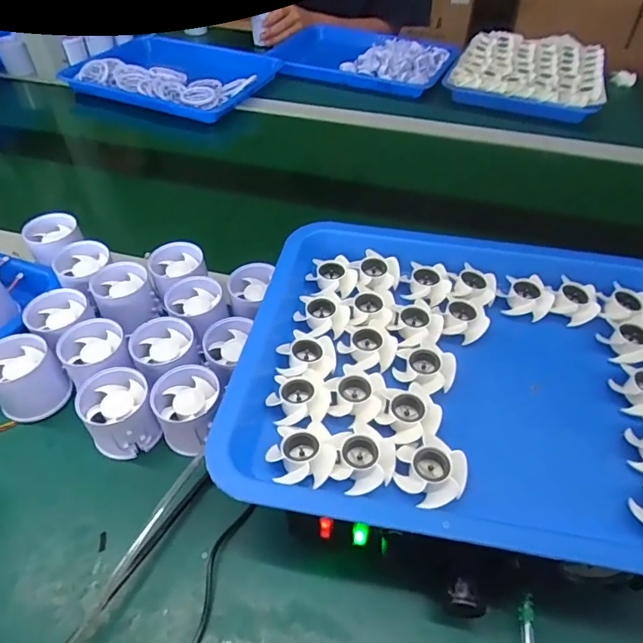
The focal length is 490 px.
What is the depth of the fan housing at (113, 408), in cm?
38.5
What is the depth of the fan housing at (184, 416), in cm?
38.9
